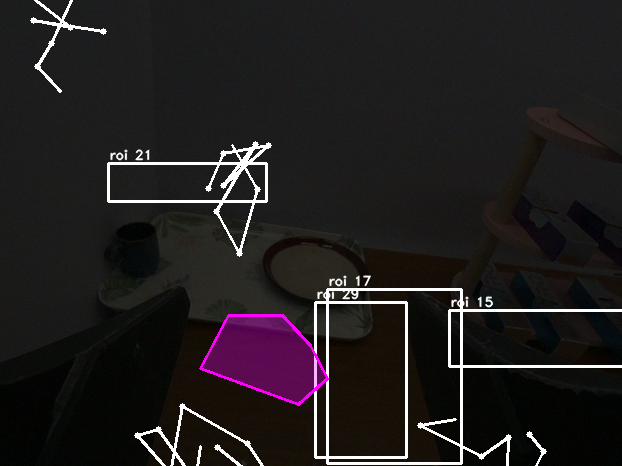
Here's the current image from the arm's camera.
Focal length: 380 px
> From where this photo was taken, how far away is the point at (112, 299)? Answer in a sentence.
The camera is 23.6 inches from the point at (112, 299).
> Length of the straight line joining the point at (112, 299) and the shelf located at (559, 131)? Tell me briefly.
Roughly 27.7 inches.
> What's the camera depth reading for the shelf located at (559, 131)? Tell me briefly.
19.9 inches from the camera.
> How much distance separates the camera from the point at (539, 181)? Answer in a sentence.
It's roughly 32.3 inches from the lens.
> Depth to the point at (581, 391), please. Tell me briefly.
2.2 inches from the camera.
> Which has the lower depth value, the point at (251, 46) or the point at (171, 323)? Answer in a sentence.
The point at (171, 323) is the nearer one.
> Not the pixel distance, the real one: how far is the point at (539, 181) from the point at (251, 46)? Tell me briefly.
Best guess: 26.0 inches.
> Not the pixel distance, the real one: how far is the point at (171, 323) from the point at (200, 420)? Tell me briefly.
roughly 15.6 inches
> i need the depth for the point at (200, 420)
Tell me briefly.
Maybe 18.2 inches.
